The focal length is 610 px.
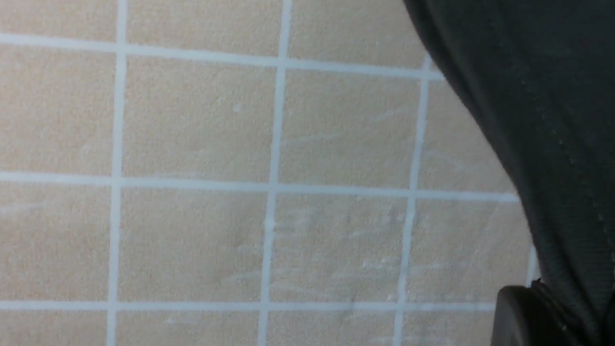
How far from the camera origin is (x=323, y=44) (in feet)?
0.638

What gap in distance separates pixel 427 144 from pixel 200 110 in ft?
0.249

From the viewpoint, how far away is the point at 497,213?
21.5 centimetres

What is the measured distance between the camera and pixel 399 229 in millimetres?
209

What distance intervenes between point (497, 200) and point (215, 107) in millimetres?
102

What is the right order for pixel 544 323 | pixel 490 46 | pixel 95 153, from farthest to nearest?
pixel 95 153 > pixel 490 46 > pixel 544 323

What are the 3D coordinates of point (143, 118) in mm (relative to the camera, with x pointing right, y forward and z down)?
(-50, 188, -17)

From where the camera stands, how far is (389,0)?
0.196 m

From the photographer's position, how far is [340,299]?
0.209 m

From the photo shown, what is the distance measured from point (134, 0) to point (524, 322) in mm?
142

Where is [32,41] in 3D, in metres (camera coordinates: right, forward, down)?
(-0.079, 0.179, -0.038)

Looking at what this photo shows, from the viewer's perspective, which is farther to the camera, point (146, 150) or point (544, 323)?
point (146, 150)

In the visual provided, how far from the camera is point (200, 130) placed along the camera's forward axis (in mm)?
192

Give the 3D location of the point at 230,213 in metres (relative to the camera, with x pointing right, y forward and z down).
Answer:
(-0.025, 0.198, 0.013)

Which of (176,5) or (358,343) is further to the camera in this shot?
(358,343)

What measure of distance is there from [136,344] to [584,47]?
0.532 ft

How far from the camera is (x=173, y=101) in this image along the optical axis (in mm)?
189

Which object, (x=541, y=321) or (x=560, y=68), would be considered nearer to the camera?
(x=541, y=321)

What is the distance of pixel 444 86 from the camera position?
0.669 ft

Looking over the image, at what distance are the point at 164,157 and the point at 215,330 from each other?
60 mm

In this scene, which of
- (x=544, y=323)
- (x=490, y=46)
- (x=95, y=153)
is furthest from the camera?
(x=95, y=153)

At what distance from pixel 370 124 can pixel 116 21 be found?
0.084 metres

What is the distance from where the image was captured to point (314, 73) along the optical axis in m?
0.196
